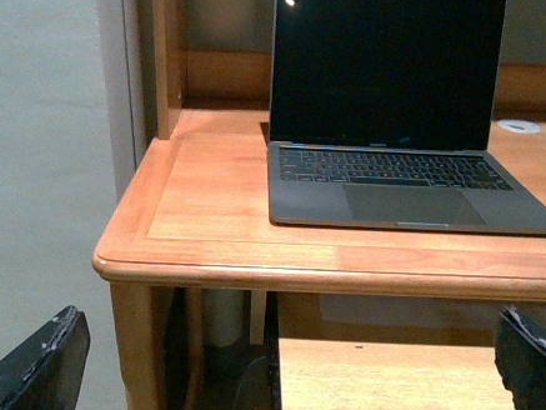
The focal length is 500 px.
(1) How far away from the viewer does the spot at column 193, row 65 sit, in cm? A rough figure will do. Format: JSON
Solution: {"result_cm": 80}
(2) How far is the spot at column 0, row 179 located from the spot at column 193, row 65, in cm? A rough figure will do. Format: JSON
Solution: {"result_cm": 34}
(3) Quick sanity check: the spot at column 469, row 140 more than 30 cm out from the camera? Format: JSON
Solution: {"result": true}
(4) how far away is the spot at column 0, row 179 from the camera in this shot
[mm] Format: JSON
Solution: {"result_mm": 679}
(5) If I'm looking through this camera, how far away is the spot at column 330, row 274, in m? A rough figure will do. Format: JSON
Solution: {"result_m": 0.39}
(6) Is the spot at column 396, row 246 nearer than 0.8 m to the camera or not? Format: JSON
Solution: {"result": true}
